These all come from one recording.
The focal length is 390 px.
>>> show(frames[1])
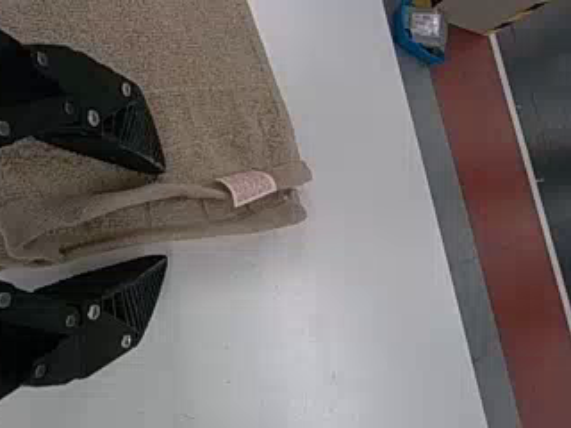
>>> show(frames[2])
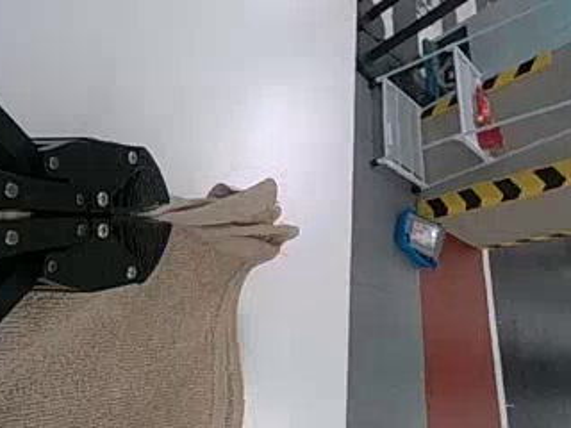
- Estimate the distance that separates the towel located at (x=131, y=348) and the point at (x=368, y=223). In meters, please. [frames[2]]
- Roughly 1.689 m in a straight line.
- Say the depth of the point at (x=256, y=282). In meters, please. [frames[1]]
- That's 0.241 m.
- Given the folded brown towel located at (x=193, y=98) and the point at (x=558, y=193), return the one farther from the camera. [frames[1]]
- the point at (x=558, y=193)
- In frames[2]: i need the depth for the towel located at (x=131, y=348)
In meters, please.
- The camera is 0.263 m from the towel located at (x=131, y=348).
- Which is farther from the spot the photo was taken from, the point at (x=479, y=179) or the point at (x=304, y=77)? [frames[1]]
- The point at (x=479, y=179) is the farther one.
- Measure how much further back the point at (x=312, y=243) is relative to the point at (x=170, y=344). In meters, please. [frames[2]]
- The point at (x=312, y=243) is farther by 0.148 m.
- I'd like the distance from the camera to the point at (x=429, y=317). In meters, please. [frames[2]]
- The point at (x=429, y=317) sits about 2.021 m away.
